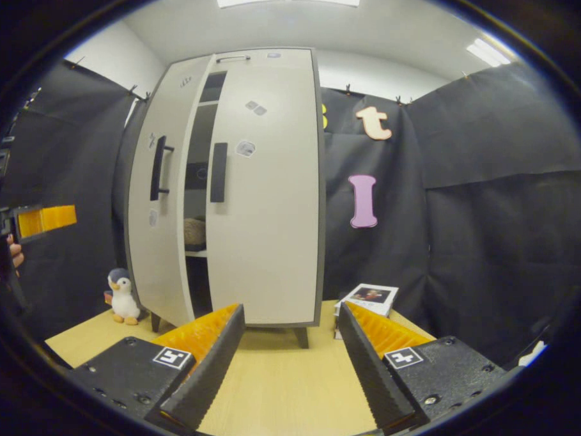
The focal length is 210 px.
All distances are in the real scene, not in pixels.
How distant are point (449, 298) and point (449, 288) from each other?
0.07 metres

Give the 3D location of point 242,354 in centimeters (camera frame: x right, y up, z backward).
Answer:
(-12.5, -40.6, -41.5)

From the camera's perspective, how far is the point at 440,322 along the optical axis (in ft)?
2.64

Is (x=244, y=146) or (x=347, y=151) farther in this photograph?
(x=347, y=151)

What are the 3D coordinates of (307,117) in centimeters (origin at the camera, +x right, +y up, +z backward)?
(4.1, 27.6, -43.9)

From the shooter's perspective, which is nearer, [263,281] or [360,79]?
[263,281]

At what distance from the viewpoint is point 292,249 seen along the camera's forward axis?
441 mm

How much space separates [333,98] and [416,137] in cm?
57.4

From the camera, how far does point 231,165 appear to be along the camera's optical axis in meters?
0.42

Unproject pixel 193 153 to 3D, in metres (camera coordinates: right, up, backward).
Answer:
(-0.383, 0.292, -0.711)

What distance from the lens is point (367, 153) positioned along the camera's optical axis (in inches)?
39.29

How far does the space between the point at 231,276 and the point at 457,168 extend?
1.12 meters

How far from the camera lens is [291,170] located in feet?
1.43

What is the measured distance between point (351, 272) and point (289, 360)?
0.67m

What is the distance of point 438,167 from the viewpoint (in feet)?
2.86

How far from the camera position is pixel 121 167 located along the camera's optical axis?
70.2 cm

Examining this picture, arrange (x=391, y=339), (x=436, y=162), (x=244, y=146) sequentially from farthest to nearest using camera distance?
1. (x=436, y=162)
2. (x=244, y=146)
3. (x=391, y=339)

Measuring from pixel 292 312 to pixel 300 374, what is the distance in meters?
0.19

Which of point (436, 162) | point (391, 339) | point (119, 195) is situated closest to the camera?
point (391, 339)

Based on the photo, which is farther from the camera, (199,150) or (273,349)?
(199,150)

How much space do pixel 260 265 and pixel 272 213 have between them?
0.428 feet

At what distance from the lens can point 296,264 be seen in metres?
0.44

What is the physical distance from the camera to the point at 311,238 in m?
0.45
